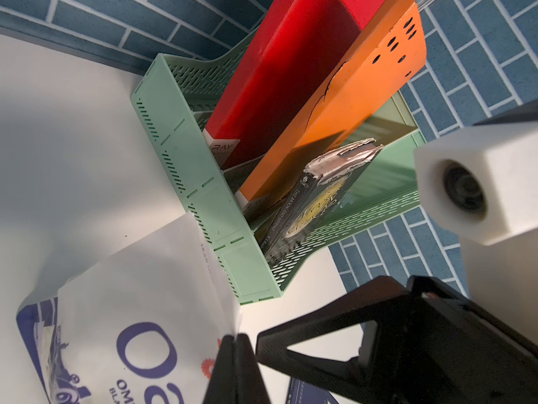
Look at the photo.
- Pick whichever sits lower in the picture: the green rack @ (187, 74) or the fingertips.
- The fingertips.
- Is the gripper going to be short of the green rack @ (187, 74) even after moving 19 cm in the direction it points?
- Yes.
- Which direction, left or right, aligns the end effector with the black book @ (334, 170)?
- Right.
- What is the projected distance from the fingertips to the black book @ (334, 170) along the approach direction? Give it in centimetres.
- 17.7 cm.
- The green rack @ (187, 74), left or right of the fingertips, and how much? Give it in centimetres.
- Left: 7.1 cm.
